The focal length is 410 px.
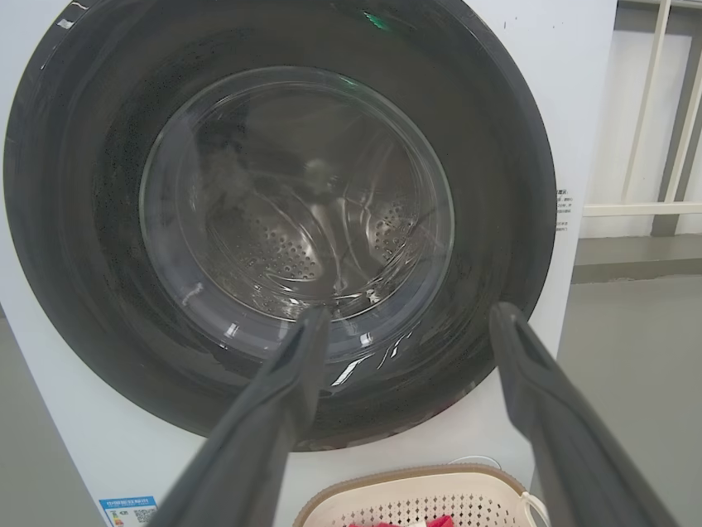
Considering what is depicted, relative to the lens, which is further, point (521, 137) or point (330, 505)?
point (330, 505)

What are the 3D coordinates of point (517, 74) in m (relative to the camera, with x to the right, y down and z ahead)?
(0.132, -0.151, 0.301)

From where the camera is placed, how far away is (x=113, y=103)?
0.322 metres

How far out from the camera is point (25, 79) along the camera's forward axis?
311mm

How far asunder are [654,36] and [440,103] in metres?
1.294

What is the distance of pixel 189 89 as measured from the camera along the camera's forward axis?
0.338 m

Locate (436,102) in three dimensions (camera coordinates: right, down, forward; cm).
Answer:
(7.1, -13.4, 32.5)

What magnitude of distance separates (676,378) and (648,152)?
34.55 inches

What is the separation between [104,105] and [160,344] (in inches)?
8.47

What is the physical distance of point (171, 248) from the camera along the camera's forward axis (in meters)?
0.422

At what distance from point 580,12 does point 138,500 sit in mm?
710

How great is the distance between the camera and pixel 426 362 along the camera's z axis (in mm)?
418

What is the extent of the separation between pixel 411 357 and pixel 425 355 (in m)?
0.015

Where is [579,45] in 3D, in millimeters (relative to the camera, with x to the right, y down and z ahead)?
(204, -196, 328)

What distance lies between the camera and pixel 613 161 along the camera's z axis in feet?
4.179

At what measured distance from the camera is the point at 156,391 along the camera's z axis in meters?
0.420

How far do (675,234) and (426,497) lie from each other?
1.547m

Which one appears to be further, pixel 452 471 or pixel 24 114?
pixel 452 471

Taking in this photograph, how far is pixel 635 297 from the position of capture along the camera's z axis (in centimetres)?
110.3

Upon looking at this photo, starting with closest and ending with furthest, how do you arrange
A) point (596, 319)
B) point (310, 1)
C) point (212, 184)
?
point (310, 1) → point (212, 184) → point (596, 319)

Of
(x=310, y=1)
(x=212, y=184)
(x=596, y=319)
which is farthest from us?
(x=596, y=319)

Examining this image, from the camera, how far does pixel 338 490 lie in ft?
1.640

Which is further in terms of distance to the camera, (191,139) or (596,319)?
(596,319)
